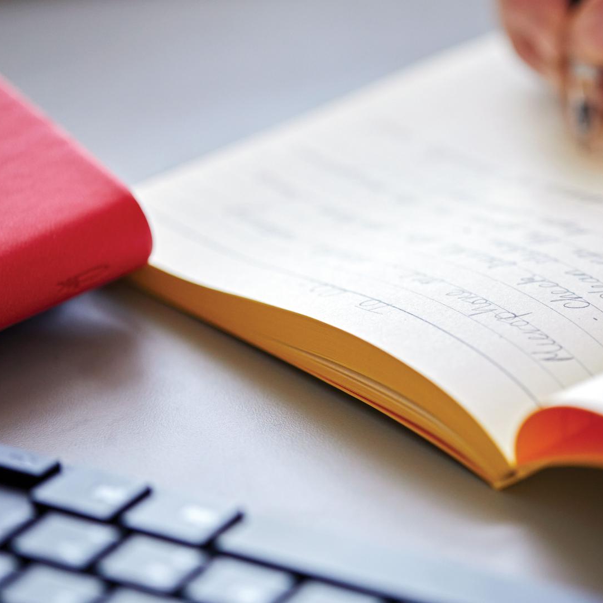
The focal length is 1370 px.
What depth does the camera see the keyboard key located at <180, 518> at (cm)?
I'd estimate 21 centimeters.
